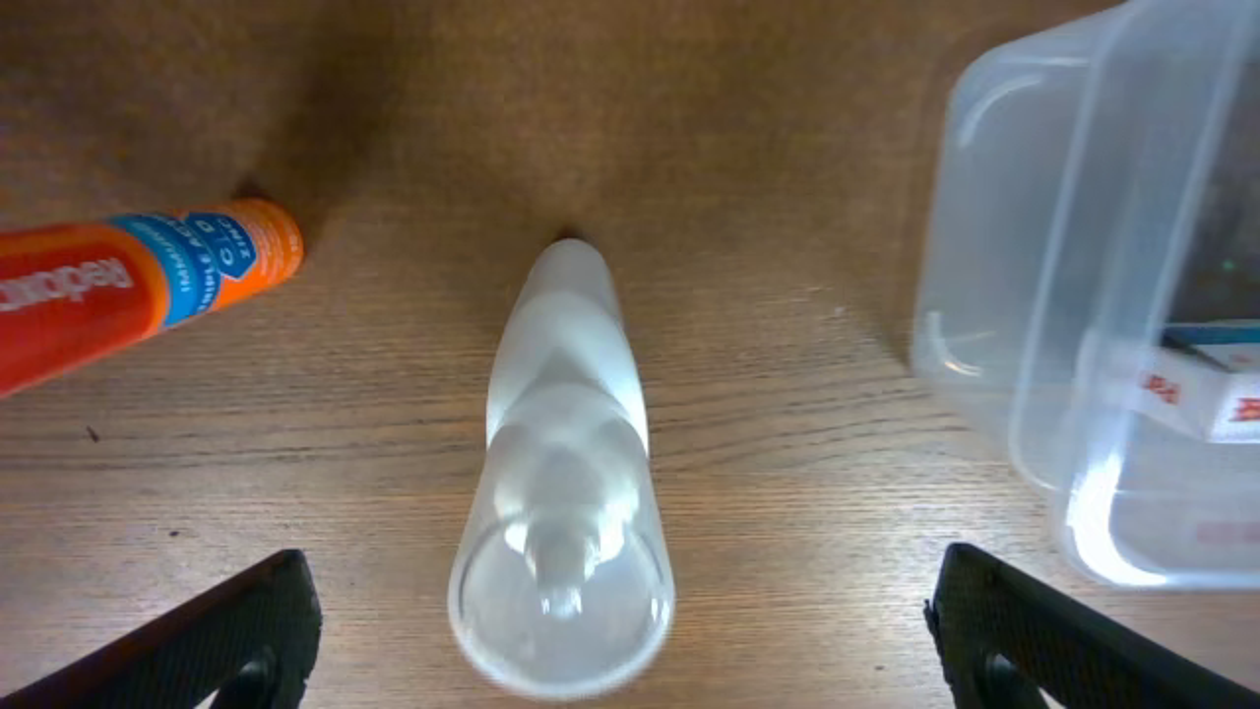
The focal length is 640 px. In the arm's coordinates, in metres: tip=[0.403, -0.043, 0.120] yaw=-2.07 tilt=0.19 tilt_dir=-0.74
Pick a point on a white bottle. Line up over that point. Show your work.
White bottle: at (562, 578)
Spot straight below the gripper: (624, 582)
Error right in the image ~ -0.009 m
Error up in the image ~ 0.008 m
Image right, in the arm's axes = (cos(yaw), sin(yaw)) = (cos(-2.07), sin(-2.07)) = (-0.479, -0.878)
Image up, in the arm's axes = (-sin(yaw), cos(yaw)) = (0.878, -0.479)
Move = error right * image right + error up * image up = -0.009 * (-0.479, -0.878) + 0.008 * (0.878, -0.479) = (0.011, 0.004) m
New position = tip + move = (0.403, -0.043) + (0.011, 0.004) = (0.414, -0.039) m
Distance to move = sqrt(0.011**2 + 0.004**2) = 0.012 m
Already lined up (within 0.02 m)? 0.012 < 0.02, so yes
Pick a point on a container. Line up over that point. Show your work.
Container: at (1099, 144)
Spot straight below the gripper: (624, 582)
Error right in the image ~ 0.160 m
Error up in the image ~ 0.069 m
Image right, in the arm's axes = (cos(yaw), sin(yaw)) = (cos(-2.07), sin(-2.07)) = (-0.479, -0.878)
Image up, in the arm's axes = (-sin(yaw), cos(yaw)) = (0.878, -0.479)
Move = error right * image right + error up * image up = 0.160 * (-0.479, -0.878) + 0.069 * (0.878, -0.479) = (-0.016, -0.174) m
New position = tip + move = (0.403, -0.043) + (-0.016, -0.174) = (0.387, -0.217) m
Distance to move = sqrt((-0.016)**2 + (-0.174)**2) = 0.175 m
Already lined up (within 0.02 m)? 0.175 >= 0.02, so no
